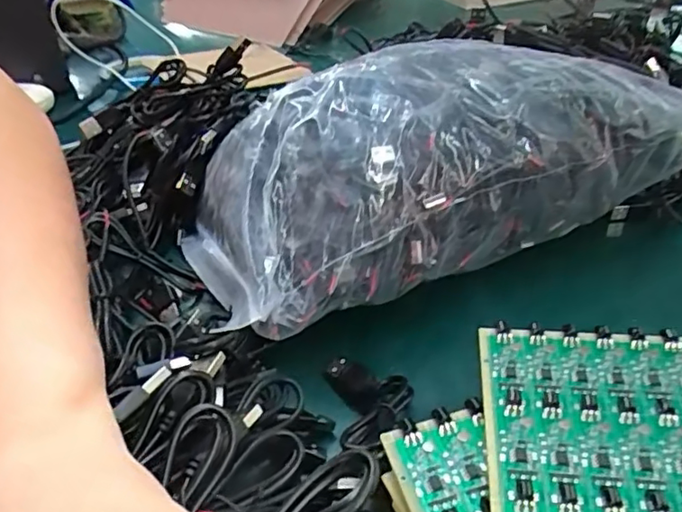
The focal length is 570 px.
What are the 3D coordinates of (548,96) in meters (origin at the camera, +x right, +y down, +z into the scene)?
(0.118, -0.091, 0.316)

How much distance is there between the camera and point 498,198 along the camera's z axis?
0.315m

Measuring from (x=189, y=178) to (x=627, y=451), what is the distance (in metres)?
0.307

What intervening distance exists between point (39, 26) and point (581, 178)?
563 mm

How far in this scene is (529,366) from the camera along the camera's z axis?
8.72 inches

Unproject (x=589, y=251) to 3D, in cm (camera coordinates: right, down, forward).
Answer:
(17.1, -0.3, 37.9)

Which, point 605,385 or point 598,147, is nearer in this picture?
point 605,385

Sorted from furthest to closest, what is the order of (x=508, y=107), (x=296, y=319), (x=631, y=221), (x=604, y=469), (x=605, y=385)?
1. (x=631, y=221)
2. (x=508, y=107)
3. (x=296, y=319)
4. (x=605, y=385)
5. (x=604, y=469)

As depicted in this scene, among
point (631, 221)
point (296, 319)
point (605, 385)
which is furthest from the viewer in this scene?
point (631, 221)

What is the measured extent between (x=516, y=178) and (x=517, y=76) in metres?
0.064

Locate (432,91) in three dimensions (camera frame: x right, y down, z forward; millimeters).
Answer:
(51, -92, 316)

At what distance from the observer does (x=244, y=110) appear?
0.368 meters

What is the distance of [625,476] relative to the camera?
0.179 m

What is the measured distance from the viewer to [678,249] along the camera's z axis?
0.386m

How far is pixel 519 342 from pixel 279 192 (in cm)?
14.6

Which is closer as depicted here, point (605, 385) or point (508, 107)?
point (605, 385)

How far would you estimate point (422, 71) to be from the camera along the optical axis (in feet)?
1.093

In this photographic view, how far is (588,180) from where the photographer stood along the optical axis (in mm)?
324

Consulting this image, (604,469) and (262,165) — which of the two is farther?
(262,165)

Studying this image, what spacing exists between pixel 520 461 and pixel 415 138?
0.174 m

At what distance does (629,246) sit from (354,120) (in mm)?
231

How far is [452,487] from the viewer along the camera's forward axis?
0.188 m

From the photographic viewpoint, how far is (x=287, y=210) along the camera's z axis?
0.303 metres
